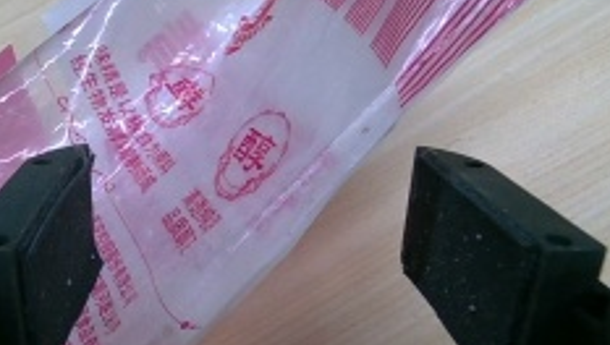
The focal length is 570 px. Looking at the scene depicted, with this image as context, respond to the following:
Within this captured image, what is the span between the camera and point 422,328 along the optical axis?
0.512 ft

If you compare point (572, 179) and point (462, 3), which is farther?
point (572, 179)

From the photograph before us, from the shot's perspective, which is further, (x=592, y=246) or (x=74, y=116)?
(x=74, y=116)

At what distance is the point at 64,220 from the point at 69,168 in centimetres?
1.1

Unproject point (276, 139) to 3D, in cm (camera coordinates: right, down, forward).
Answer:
(-0.7, -0.7, 12.3)

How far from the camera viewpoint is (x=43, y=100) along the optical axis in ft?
0.48

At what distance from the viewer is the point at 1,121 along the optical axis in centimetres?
14.6

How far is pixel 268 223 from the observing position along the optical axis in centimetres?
11.4

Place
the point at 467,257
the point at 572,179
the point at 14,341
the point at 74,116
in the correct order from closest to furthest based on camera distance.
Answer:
the point at 14,341 → the point at 467,257 → the point at 74,116 → the point at 572,179

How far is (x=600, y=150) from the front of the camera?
18.6 cm

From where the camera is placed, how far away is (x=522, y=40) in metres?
0.22

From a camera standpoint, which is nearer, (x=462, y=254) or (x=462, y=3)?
(x=462, y=254)

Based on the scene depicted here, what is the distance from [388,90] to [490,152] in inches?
3.29

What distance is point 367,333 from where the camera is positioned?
156 millimetres

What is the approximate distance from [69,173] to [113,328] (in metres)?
0.05

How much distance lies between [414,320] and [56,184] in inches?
4.18

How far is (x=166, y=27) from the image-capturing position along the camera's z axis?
151 mm

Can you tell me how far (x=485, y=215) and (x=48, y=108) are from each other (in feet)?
0.38

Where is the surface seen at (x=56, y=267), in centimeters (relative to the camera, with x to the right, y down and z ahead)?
(-3.7, 1.4, 8.0)

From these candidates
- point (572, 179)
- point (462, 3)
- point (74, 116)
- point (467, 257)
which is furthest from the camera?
point (572, 179)

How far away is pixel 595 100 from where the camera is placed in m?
0.20

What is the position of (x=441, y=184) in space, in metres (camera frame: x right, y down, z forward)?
(0.022, 0.002, 0.100)
